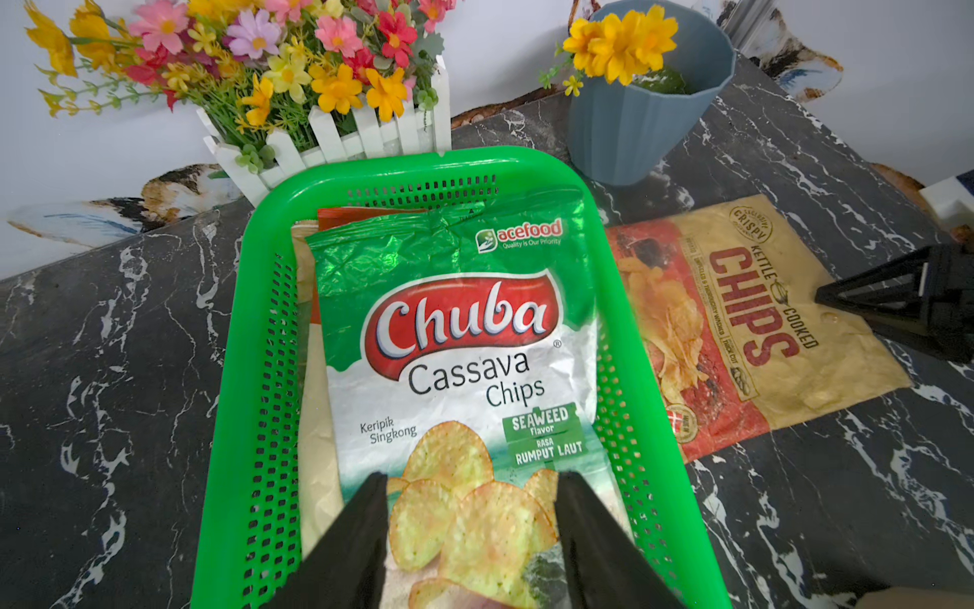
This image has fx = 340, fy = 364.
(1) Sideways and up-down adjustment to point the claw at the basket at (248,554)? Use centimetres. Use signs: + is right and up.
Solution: (-12.5, -11.4)
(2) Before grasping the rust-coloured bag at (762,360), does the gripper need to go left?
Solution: no
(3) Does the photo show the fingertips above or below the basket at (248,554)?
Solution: above
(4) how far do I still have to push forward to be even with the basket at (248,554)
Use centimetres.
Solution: 4.4
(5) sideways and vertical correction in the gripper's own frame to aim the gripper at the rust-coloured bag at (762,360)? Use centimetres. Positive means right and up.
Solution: (26.7, -10.4)
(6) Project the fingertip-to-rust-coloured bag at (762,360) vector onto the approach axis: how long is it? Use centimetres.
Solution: 19.5
